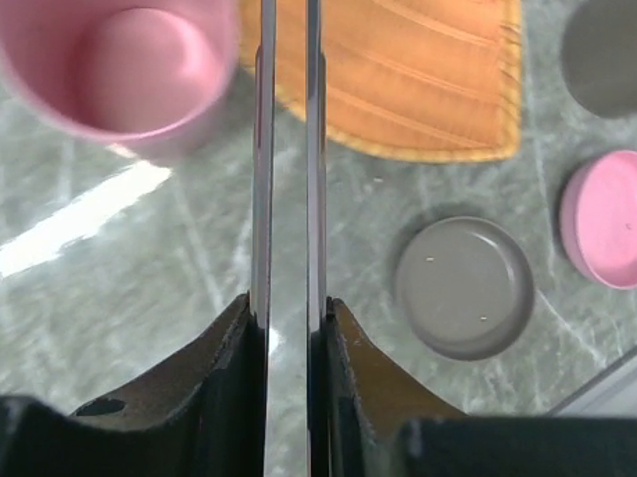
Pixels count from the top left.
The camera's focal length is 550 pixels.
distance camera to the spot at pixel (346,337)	4.2 inches
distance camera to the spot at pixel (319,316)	4.8 inches
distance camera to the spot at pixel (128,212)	15.3 inches
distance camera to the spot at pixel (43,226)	14.9 inches
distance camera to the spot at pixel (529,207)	17.8 inches
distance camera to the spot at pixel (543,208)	17.9 inches
